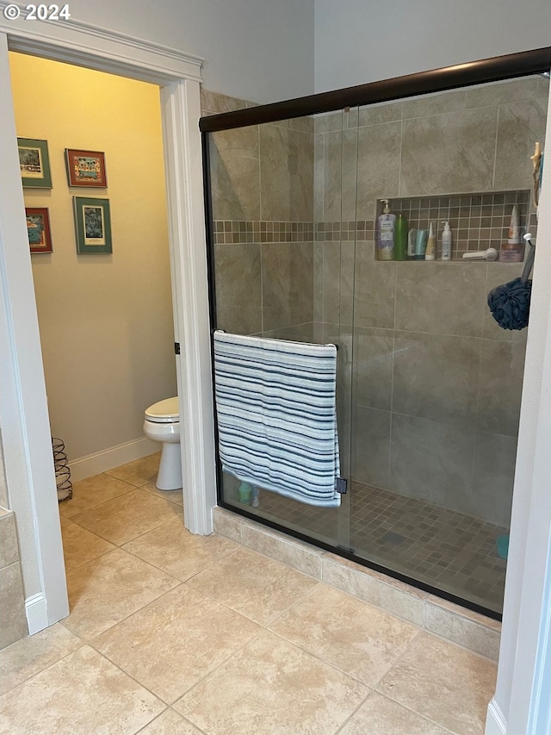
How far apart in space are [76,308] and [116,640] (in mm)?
1912

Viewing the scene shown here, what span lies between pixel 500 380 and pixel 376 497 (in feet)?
2.48

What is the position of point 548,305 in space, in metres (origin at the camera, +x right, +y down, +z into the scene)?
(0.64, -0.14, 1.29)

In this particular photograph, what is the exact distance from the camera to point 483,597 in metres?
1.99

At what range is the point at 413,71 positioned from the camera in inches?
103

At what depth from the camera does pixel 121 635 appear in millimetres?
2082

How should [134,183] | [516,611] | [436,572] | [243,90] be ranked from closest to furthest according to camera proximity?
[516,611], [436,572], [243,90], [134,183]

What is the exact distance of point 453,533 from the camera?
2.33 m

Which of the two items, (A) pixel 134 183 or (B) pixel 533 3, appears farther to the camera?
(A) pixel 134 183

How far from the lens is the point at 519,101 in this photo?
2.03 meters

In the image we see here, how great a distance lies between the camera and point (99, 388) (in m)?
3.46

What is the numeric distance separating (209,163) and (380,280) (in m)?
0.95

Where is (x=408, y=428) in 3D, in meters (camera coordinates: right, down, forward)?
(0.65, 0.30, 2.69)

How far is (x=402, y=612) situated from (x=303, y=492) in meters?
0.60

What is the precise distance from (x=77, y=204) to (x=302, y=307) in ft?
5.00

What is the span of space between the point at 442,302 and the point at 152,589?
5.87 feet

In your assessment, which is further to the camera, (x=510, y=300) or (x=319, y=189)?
(x=319, y=189)

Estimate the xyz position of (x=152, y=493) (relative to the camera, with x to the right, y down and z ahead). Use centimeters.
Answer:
(-72, 74, 325)

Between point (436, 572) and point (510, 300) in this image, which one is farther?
point (436, 572)

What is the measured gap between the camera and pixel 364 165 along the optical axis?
2.42 m

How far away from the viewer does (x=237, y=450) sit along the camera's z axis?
2586 millimetres

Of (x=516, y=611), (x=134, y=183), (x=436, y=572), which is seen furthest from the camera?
(x=134, y=183)

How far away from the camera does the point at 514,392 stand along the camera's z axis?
85.6 inches
